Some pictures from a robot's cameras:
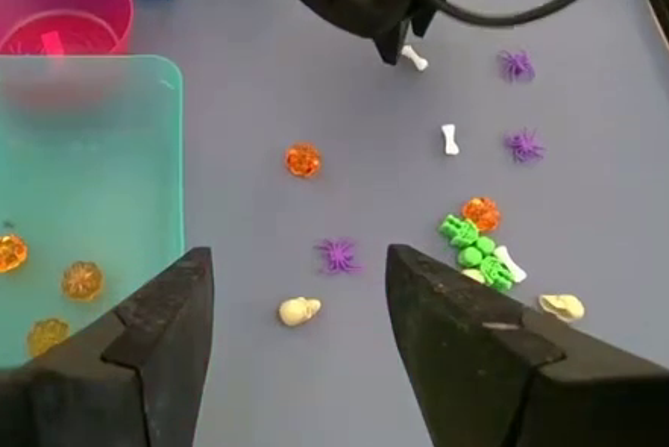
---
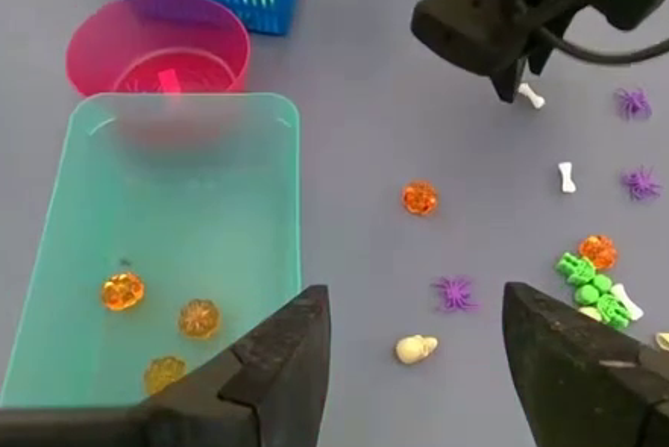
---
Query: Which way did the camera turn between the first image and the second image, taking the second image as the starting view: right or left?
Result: right
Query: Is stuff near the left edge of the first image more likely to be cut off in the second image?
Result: no
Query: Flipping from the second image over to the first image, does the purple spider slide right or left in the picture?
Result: left
